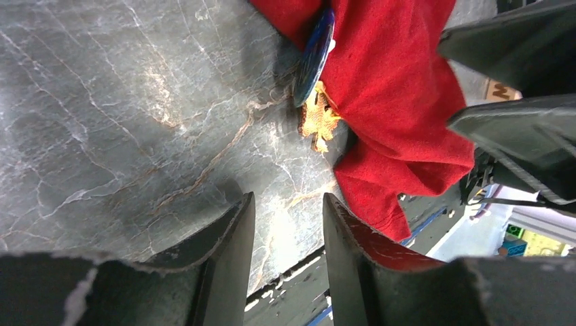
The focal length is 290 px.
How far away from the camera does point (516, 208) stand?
2.331ft

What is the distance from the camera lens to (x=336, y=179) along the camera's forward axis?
0.199 meters

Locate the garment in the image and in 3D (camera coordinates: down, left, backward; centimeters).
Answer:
[401, 88], at (-4.0, -5.7, -15.4)

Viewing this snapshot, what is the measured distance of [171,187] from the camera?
0.406 feet

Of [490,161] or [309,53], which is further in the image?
[490,161]

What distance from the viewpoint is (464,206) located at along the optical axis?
0.412 metres

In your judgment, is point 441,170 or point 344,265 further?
point 441,170

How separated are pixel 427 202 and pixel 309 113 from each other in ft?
0.769

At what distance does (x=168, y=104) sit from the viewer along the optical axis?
0.372 feet

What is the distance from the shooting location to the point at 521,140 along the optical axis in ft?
0.463

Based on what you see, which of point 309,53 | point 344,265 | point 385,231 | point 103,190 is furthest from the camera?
point 385,231

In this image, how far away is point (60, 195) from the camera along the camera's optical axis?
0.098 m

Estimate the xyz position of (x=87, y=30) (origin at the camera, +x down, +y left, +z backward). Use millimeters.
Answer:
(-42, 64, -91)

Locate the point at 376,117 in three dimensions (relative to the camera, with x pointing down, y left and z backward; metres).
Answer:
(-0.026, -0.046, -0.161)

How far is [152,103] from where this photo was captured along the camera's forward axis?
11.0 centimetres

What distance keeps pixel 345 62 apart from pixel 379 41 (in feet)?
0.060

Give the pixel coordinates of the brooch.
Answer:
(316, 88)

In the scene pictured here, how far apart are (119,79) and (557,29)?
0.216 meters
